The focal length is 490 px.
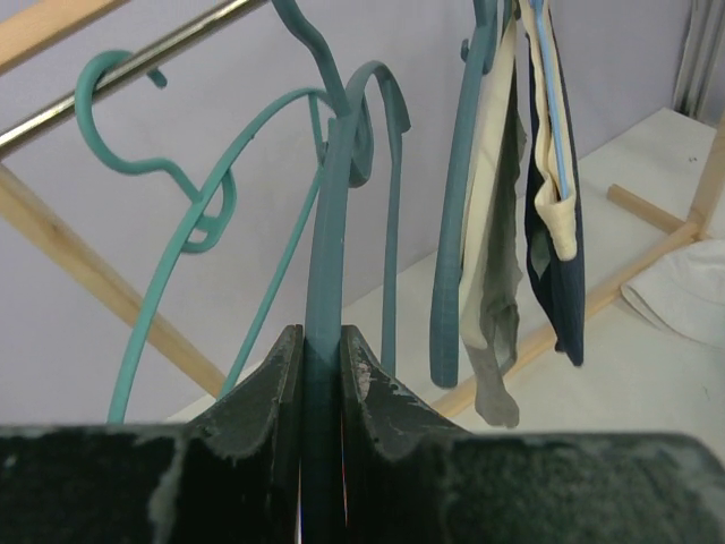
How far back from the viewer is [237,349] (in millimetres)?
749

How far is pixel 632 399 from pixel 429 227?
36.2 centimetres

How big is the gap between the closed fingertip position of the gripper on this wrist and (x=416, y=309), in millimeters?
627

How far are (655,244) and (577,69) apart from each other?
27.8 cm

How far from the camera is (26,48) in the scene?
19.5cm

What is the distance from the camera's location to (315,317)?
13.1 centimetres

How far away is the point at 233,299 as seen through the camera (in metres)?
0.684

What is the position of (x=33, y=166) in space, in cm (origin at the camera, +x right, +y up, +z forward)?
(-32.6, 10.5, 46.1)

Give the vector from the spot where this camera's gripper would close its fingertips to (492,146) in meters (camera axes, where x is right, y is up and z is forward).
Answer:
(0.097, 0.101, 0.180)

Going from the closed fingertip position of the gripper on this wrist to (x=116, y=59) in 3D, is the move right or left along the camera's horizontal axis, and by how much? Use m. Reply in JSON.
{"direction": "left", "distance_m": 0.103}

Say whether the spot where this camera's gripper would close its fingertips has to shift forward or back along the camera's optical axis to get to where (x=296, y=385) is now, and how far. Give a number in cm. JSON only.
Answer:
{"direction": "back", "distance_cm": 5.0}

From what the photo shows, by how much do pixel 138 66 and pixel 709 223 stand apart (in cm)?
77.8

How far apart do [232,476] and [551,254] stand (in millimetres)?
304

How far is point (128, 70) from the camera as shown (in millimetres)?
219

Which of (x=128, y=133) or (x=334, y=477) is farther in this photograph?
(x=128, y=133)

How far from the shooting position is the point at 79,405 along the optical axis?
2.180 feet

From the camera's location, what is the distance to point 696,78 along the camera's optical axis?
2.766 ft

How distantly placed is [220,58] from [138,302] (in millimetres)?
302

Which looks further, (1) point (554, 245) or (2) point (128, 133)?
(2) point (128, 133)

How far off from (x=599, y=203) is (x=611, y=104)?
0.552 ft

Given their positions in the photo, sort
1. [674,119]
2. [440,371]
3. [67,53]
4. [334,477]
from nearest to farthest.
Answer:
[334,477], [440,371], [67,53], [674,119]

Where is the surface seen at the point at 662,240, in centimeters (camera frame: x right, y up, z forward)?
(40.0, 4.2, 68.0)

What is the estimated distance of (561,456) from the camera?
0.111 feet

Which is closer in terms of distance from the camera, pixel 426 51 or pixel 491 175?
pixel 491 175

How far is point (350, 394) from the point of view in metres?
0.093

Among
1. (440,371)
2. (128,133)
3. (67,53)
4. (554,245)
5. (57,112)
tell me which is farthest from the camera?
(128,133)

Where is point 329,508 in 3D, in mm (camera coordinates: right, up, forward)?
(-7, -50, 102)
